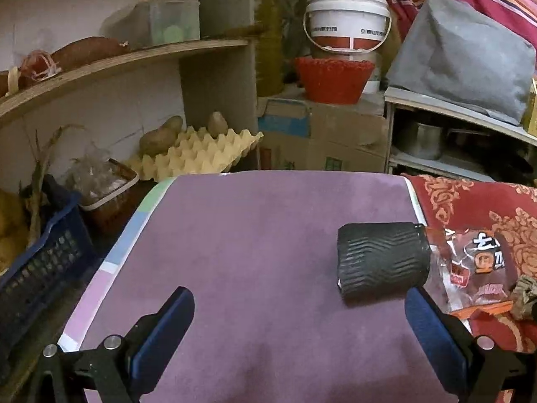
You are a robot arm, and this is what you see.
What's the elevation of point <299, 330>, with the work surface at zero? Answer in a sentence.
It's 0.000 m up.
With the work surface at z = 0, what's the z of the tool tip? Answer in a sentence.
The drop is 0.075 m.
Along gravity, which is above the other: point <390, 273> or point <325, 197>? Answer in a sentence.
Point <390, 273> is higher.
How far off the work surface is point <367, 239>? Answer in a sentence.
Its height is 0.045 m.
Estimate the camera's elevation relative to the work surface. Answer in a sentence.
It's 0.183 m up.
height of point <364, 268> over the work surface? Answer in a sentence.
Its height is 0.038 m.
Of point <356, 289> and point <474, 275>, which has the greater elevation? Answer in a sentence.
Point <474, 275> is higher.
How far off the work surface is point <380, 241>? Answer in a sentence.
Its height is 0.046 m.
